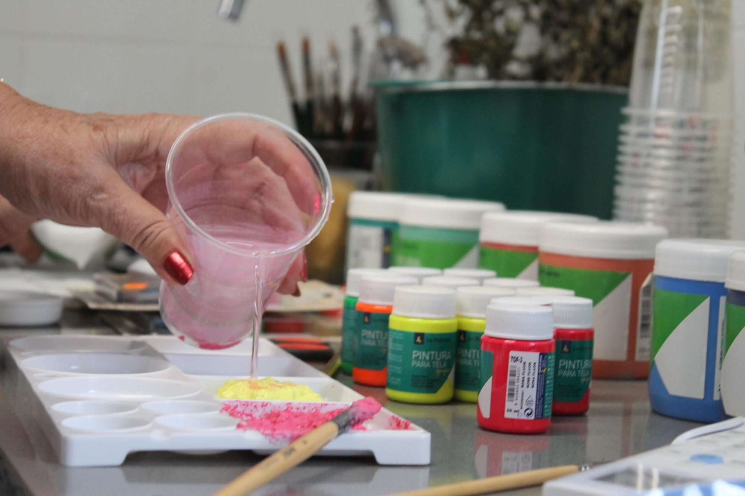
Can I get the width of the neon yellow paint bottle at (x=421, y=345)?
It measures about 1.4 inches.
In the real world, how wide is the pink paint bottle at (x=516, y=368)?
Probably around 1.4 inches.
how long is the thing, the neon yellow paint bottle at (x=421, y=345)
About 2.4 inches.
